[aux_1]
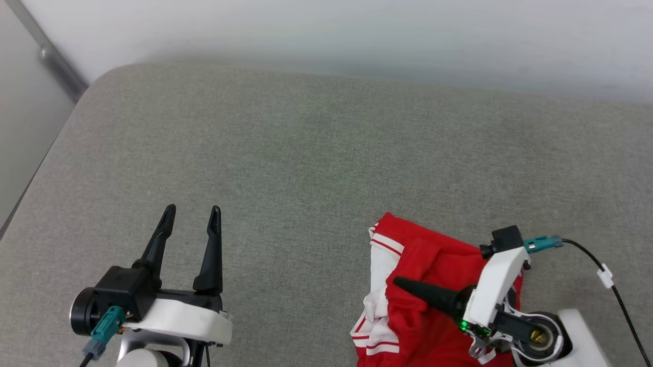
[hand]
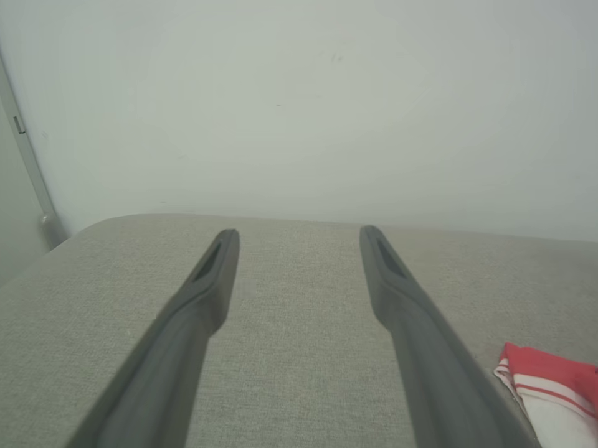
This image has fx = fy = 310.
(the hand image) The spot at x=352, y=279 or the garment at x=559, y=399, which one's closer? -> garment at x=559, y=399
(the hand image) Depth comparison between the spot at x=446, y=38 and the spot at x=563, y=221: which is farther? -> spot at x=563, y=221
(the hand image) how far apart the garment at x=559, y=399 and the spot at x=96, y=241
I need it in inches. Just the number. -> 22.3
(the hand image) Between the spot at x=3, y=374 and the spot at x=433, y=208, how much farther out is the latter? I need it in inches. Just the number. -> 16.4
